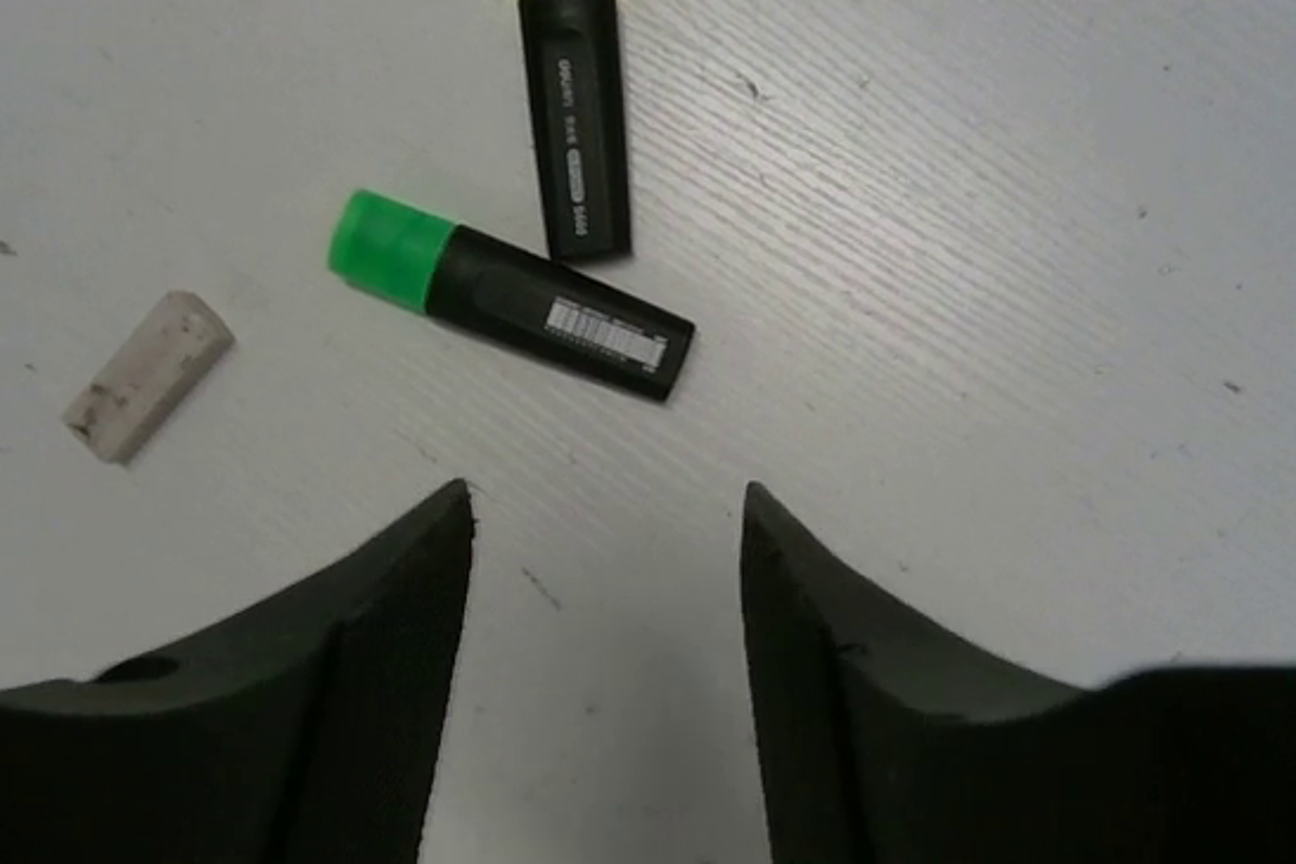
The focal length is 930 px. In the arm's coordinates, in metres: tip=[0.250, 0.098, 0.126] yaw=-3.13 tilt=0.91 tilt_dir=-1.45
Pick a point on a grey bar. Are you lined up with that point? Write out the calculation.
Grey bar: pixel (148, 377)
Where the gripper would land if lowered straight down: (678, 463)
Gap right in the image ~ -0.158 m
Gap up in the image ~ 0.024 m
Image right, in the arm's axes = (cos(yaw), sin(yaw)) = (cos(-3.13), sin(-3.13)) = (-1.000, -0.012)
Image up, in the arm's axes = (-sin(yaw), cos(yaw)) = (0.012, -1.000)
Move = gap right * image right + gap up * image up = -0.158 * (-1.000, -0.012) + 0.024 * (0.012, -1.000) = (0.158, -0.022) m
Goal = tip + move = (0.250, 0.098) + (0.158, -0.022) = (0.408, 0.076) m
Distance to move = sqrt(0.158**2 + (-0.022)**2) = 0.160 m
Lined up (within 0.02 m)? 0.160 >= 0.02, so no
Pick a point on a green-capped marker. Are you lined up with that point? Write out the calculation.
Green-capped marker: pixel (505, 294)
Where the gripper would land if lowered straight down: (678, 463)
Gap right in the image ~ -0.046 m
Gap up in the image ~ 0.047 m
Image right, in the arm's axes = (cos(yaw), sin(yaw)) = (cos(-3.13), sin(-3.13)) = (-1.000, -0.012)
Image up, in the arm's axes = (-sin(yaw), cos(yaw)) = (0.012, -1.000)
Move = gap right * image right + gap up * image up = -0.046 * (-1.000, -0.012) + 0.047 * (0.012, -1.000) = (0.047, -0.046) m
Goal = tip + move = (0.250, 0.098) + (0.047, -0.046) = (0.297, 0.052) m
Distance to move = sqrt(0.047**2 + (-0.046)**2) = 0.066 m
Lined up (within 0.02 m)? 0.066 >= 0.02, so no
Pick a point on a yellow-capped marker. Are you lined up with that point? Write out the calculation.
Yellow-capped marker: pixel (567, 55)
Where the gripper would land if lowered straight down: (678, 463)
Gap right in the image ~ -0.029 m
Gap up in the image ~ 0.111 m
Image right, in the arm's axes = (cos(yaw), sin(yaw)) = (cos(-3.13), sin(-3.13)) = (-1.000, -0.012)
Image up, in the arm's axes = (-sin(yaw), cos(yaw)) = (0.012, -1.000)
Move = gap right * image right + gap up * image up = -0.029 * (-1.000, -0.012) + 0.111 * (0.012, -1.000) = (0.030, -0.111) m
Goal = tip + move = (0.250, 0.098) + (0.030, -0.111) = (0.280, -0.013) m
Distance to move = sqrt(0.030**2 + (-0.111)**2) = 0.115 m
Lined up (within 0.02 m)? 0.115 >= 0.02, so no
